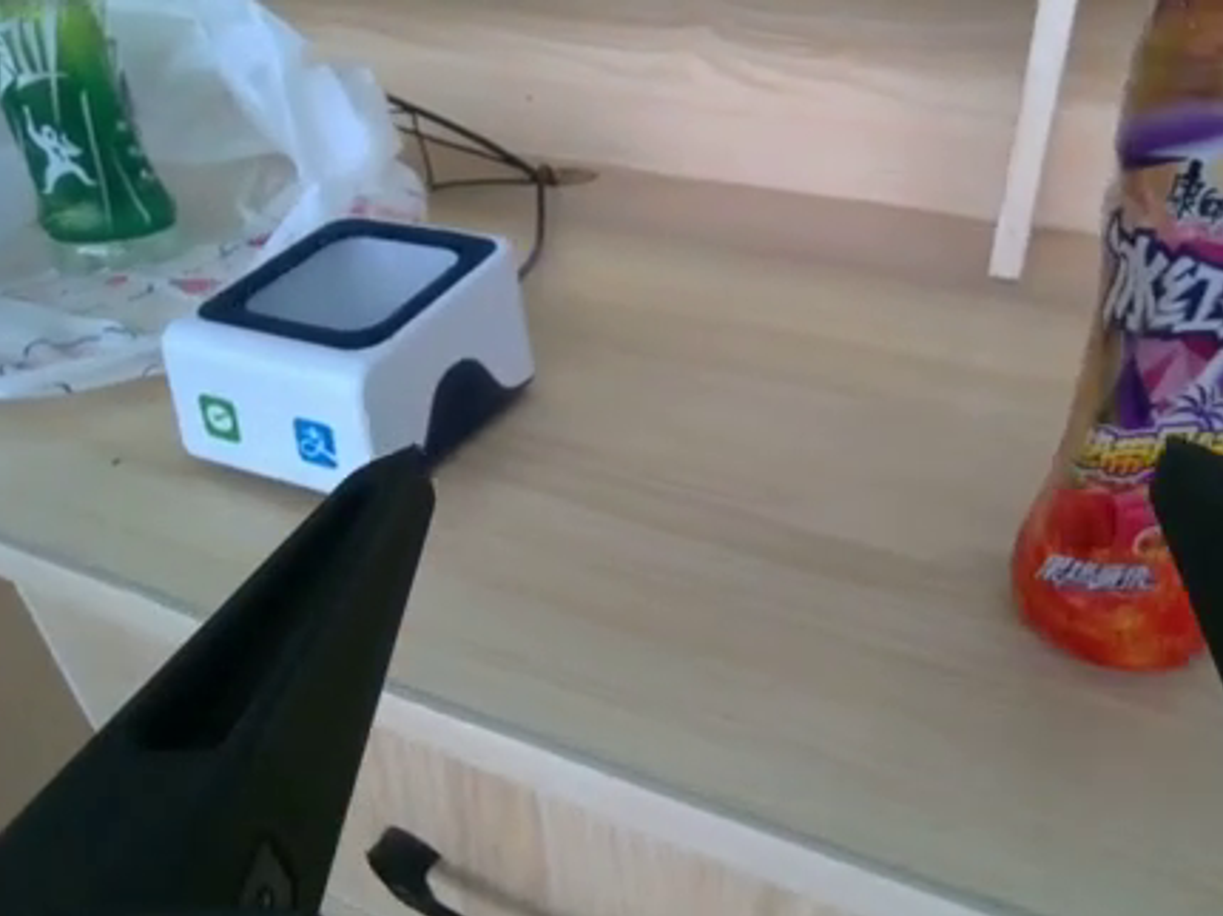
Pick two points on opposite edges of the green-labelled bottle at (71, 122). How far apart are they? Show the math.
Real size ≈ 6.4 cm
Endpoints: (15, 144), (127, 102)
Size in pixels = √((127 − 15)² + (144 − 102)²) = 120 px
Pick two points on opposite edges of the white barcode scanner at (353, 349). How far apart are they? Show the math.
Real size ≈ 14.2 cm
Endpoints: (170, 401), (521, 302)
Size in pixels = √((521 − 170)² + (401 − 302)²) = 365 px
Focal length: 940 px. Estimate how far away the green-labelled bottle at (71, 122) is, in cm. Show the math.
Distance from the camera = focal length × real size ÷ size in pixels = 940 × 6.4 ÷ 120 = 50.1 cm
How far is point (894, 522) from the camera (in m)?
0.34
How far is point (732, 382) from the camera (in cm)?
42.9
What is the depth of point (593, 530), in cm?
33.8
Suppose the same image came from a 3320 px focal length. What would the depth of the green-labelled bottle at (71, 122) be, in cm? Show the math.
Distance from the camera = focal length × real size ÷ size in pixels = 3320 × 6.4 ÷ 120 = 177.1 cm
